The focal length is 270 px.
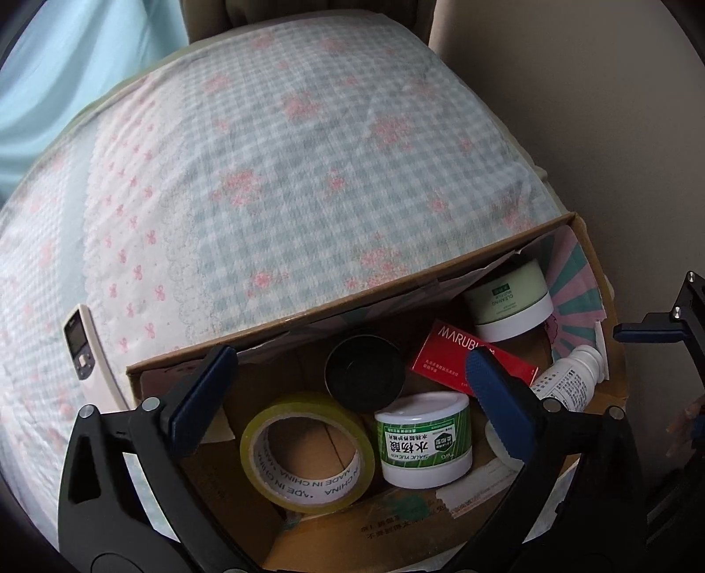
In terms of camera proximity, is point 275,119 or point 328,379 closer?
point 328,379

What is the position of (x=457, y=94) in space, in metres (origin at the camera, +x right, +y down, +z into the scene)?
(0.142, -0.240, 0.295)

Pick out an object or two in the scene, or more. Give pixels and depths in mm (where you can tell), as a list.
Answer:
- tape roll (309, 452): 185 mm
- green-label tub (423, 441): 138 mm
- remote (88, 357)
- black jar (365, 373): 169 mm
- box (397, 287): 129 mm
- bedspread (287, 154): 252 mm

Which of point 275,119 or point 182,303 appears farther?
point 275,119

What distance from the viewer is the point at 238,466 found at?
158 millimetres

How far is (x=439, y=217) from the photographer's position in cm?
24.2

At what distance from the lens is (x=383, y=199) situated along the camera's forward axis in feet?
0.807

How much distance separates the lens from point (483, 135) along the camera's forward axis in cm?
27.7

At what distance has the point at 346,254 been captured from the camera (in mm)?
232

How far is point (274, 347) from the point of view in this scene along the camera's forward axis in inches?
6.11

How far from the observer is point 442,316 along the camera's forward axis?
215mm

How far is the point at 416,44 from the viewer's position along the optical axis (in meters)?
0.324

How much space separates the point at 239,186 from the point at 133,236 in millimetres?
135

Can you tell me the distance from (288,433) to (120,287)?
228mm

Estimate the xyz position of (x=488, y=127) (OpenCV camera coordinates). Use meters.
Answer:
(0.172, -0.182, 0.280)

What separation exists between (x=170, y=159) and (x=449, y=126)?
334mm

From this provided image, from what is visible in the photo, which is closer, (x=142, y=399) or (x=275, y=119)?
(x=142, y=399)

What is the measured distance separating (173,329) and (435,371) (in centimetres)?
22.5
